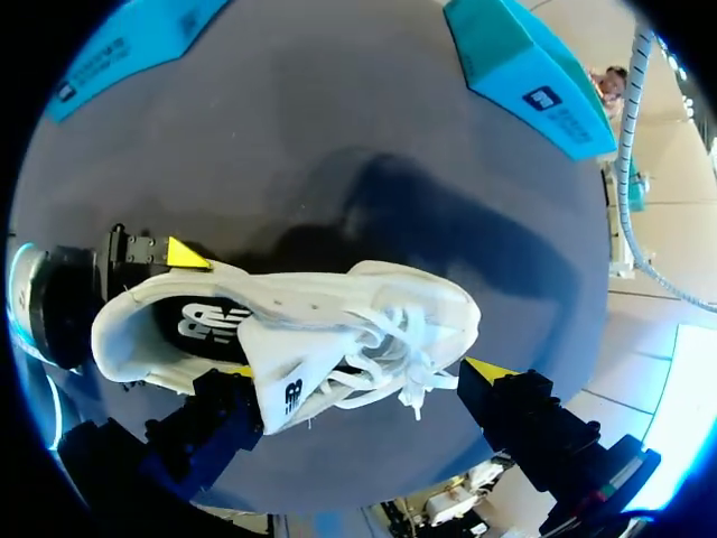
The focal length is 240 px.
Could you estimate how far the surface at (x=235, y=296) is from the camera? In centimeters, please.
Around 9.9 cm.
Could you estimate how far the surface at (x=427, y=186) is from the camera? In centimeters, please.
Around 23.2 cm.
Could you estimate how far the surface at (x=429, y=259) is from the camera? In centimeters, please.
Around 23.8 cm.
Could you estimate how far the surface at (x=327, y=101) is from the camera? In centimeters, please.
Around 19.0 cm.
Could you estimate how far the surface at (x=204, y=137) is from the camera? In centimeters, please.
Around 15.3 cm.
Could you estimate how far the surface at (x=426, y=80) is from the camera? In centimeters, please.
Around 22.5 cm.
